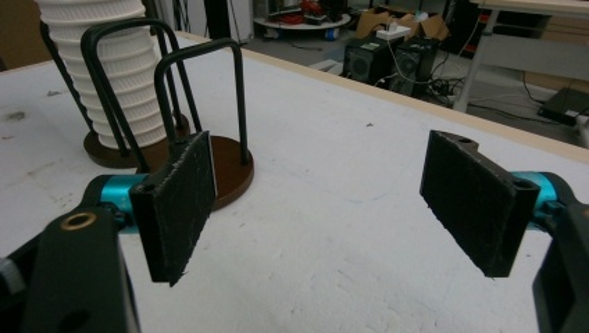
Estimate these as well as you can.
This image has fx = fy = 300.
Input: Hey, which is nearer the camera, the point at (409, 20) or the point at (366, 199)?
Output: The point at (366, 199)
Input: How much distance separates the camera from the point at (406, 79) in cm?
Output: About 164 centimeters
Input: Give me the depth of the point at (86, 118). I need it in cm.
Output: About 31 centimeters
Input: How far does the point at (525, 257) lie from the point of view of this shot in cm?
Output: About 22 centimeters
